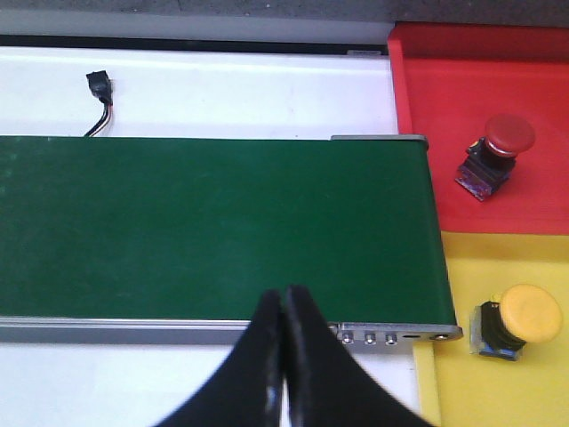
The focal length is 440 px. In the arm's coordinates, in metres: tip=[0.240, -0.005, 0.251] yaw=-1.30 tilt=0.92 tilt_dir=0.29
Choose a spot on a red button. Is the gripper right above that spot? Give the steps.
Red button: at (510, 135)
Where the gripper would land: (300, 424)
Offset right in the picture ≈ 0.172 m
Offset up in the picture ≈ 0.194 m
Picture right, in the arm's axes = (cos(yaw), sin(yaw)) = (cos(-1.30), sin(-1.30)) = (0.267, -0.964)
Picture up, in the arm's axes = (-sin(yaw), cos(yaw)) = (0.964, 0.267)
Move = offset right × picture right + offset up × picture up = 0.172 × (0.267, -0.964) + 0.194 × (0.964, 0.267) = (0.233, -0.114) m
New position = tip + move = (0.240, -0.005) + (0.233, -0.114) = (0.473, -0.119) m
Distance to move = √(0.233² + (-0.114)²) = 0.259 m
Lined up (within 0.02 m)? 0.259 ≥ 0.02, so no
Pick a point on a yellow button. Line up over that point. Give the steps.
Yellow button: at (530, 313)
Where the gripper would land: (300, 424)
Offset right in the picture ≈ 0.147 m
Offset up in the picture ≈ 0.054 m
Picture right, in the arm's axes = (cos(yaw), sin(yaw)) = (cos(-1.30), sin(-1.30)) = (0.267, -0.964)
Picture up, in the arm's axes = (-sin(yaw), cos(yaw)) = (0.964, 0.267)
Move = offset right × picture right + offset up × picture up = 0.147 × (0.267, -0.964) + 0.054 × (0.964, 0.267) = (0.091, -0.127) m
New position = tip + move = (0.240, -0.005) + (0.091, -0.127) = (0.331, -0.132) m
Distance to move = √(0.091² + (-0.127)²) = 0.156 m
Lined up before the move (within 0.02 m)? 0.156 ≥ 0.02, so no
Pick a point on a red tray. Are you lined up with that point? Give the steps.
Red tray: at (459, 75)
Where the gripper would land: (300, 424)
Offset right in the picture ≈ 0.186 m
Offset up in the picture ≈ 0.342 m
Picture right, in the arm's axes = (cos(yaw), sin(yaw)) = (cos(-1.30), sin(-1.30)) = (0.267, -0.964)
Picture up, in the arm's axes = (-sin(yaw), cos(yaw)) = (0.964, 0.267)
Move = offset right × picture right + offset up × picture up = 0.186 × (0.267, -0.964) + 0.342 × (0.964, 0.267) = (0.379, -0.088) m
New position = tip + move = (0.240, -0.005) + (0.379, -0.088) = (0.619, -0.093) m
Distance to move = √(0.379² + (-0.088)²) = 0.389 m
Lined up (within 0.02 m)? 0.389 ≥ 0.02, so no
